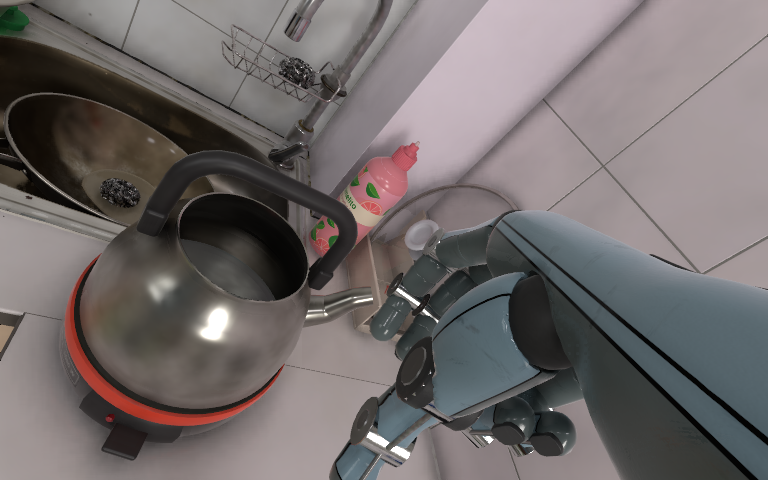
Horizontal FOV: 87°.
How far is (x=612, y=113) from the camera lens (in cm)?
58.3

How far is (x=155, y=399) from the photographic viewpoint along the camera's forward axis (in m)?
0.362

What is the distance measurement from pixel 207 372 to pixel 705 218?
53.3 centimetres

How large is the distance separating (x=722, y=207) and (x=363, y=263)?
50.2 centimetres

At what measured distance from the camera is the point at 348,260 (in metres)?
0.775

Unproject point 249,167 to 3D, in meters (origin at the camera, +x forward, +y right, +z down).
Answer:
(0.321, -0.107, -0.057)

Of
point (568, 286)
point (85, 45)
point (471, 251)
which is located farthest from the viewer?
point (85, 45)

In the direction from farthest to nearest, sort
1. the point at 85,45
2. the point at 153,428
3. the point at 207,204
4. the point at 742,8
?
the point at 85,45 → the point at 742,8 → the point at 207,204 → the point at 153,428

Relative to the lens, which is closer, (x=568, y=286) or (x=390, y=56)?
(x=568, y=286)

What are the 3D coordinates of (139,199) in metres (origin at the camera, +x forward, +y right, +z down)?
(0.709, -0.428, -0.071)

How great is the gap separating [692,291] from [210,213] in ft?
1.591

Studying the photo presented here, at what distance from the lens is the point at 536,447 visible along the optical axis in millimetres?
139

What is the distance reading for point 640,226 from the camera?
1.630ft

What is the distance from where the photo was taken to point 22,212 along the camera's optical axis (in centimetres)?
45.4

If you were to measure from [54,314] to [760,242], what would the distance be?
713 mm

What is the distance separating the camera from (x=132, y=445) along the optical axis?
0.363m

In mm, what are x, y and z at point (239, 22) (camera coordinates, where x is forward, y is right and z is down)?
(749, -267, -402)

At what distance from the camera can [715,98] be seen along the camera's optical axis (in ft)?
1.576

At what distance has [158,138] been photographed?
30.42 inches

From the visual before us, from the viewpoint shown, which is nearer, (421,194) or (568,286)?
(568,286)

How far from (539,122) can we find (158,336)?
2.088 feet

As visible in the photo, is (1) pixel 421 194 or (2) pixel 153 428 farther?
(1) pixel 421 194

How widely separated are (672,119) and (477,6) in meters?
0.306
